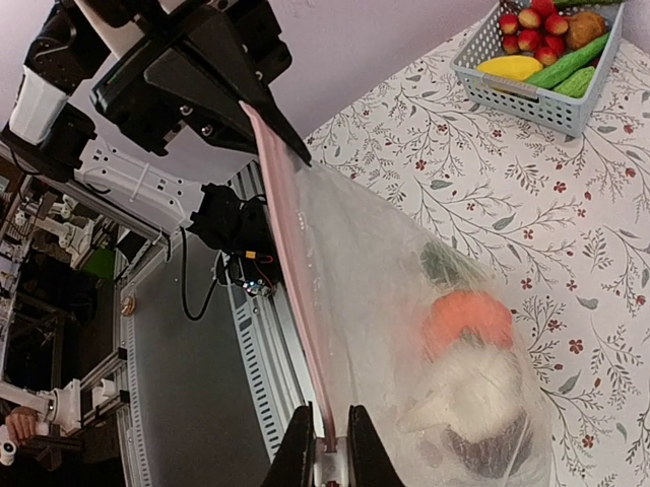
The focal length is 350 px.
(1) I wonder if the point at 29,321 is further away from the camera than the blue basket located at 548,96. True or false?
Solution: true
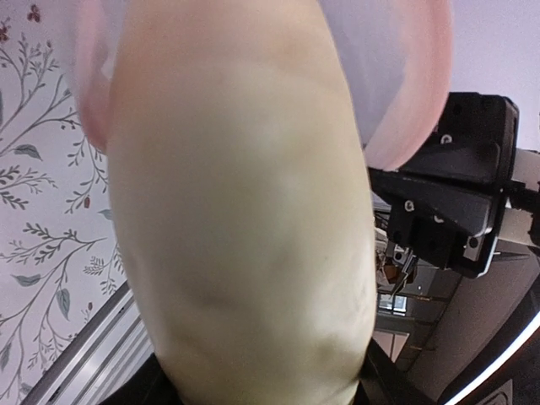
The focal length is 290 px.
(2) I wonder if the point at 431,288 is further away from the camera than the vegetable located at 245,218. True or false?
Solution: true
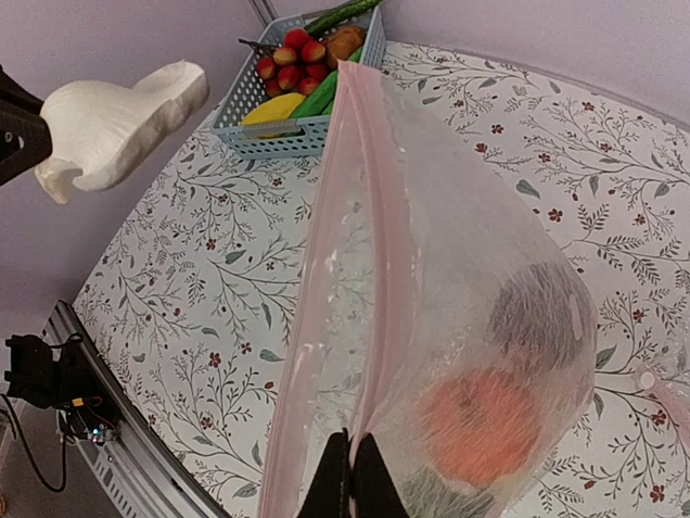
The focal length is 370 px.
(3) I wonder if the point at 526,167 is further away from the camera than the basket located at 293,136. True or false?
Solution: false
